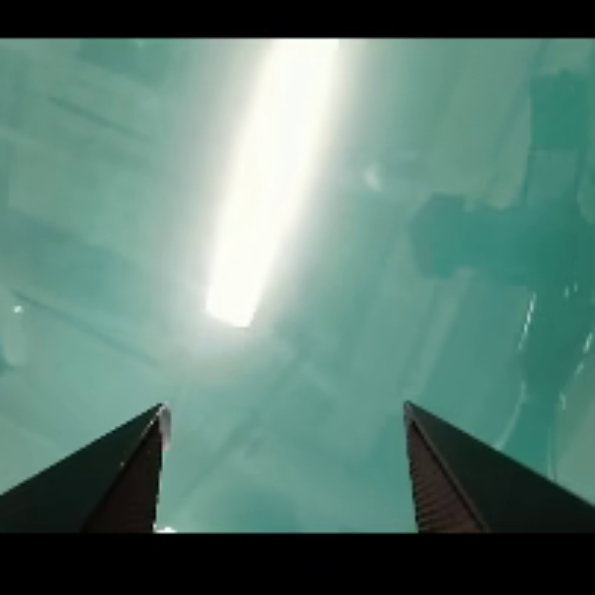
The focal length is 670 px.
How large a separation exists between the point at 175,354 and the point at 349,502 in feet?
0.36

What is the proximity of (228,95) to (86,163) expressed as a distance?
0.255ft

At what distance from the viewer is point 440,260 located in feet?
0.93

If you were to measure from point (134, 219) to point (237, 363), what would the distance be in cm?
8.4

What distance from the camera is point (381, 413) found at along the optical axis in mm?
306

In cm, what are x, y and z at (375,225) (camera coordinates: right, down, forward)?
(3.2, -3.0, 28.6)

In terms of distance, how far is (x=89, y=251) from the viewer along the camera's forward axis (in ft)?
1.07

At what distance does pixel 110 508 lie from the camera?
119 millimetres

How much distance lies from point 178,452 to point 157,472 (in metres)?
0.20

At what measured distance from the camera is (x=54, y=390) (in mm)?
354

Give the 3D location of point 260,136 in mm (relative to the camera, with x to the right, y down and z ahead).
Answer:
(-16, -68, 289)

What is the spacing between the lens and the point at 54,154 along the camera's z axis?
0.32 meters

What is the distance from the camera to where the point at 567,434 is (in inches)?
11.28

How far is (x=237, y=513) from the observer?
340mm

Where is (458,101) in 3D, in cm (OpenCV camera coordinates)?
(6.0, -7.4, 26.4)

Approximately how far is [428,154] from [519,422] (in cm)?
11.8

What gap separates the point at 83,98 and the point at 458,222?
175 millimetres

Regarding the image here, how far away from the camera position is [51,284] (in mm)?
337
